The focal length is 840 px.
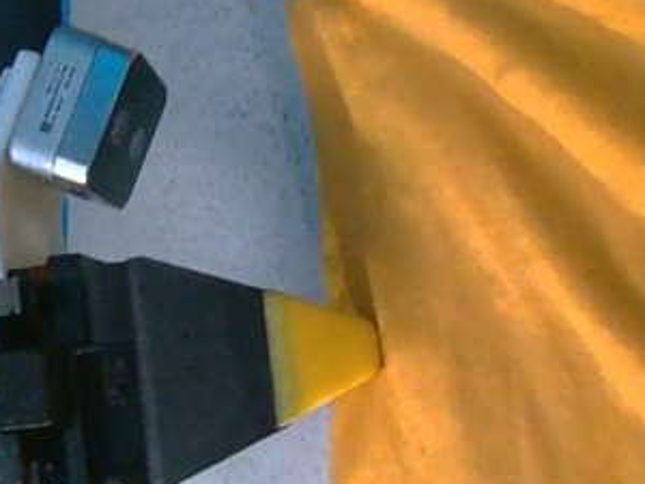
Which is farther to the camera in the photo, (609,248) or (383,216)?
(383,216)

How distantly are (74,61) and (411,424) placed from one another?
0.444ft

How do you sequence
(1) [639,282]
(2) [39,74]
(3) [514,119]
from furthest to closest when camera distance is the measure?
(2) [39,74] > (3) [514,119] > (1) [639,282]

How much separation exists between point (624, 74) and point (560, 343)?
2.26 inches

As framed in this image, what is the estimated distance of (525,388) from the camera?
0.186 m

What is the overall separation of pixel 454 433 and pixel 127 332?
0.276 ft

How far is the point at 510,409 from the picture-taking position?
0.620 ft

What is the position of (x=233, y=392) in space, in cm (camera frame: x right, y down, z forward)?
(-2.2, 3.7, 20.9)

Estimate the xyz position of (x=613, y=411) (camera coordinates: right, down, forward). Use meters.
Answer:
(0.060, 0.035, 0.165)

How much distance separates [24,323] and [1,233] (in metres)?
0.032

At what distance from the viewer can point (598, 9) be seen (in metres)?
0.173

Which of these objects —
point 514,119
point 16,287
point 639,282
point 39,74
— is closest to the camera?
point 639,282

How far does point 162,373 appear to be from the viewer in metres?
0.209

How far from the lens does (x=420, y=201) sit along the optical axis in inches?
8.67

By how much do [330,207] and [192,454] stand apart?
0.091m

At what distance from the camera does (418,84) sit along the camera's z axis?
225 mm

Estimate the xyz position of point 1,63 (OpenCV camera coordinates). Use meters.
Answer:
(-0.247, -0.136, 0.702)

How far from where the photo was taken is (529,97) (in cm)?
18.4

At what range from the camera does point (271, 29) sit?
35.2cm

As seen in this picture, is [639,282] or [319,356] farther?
[319,356]

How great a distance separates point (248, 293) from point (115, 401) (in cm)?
4.2

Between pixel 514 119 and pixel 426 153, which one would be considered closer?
pixel 514 119

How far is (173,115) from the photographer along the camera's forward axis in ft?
1.505
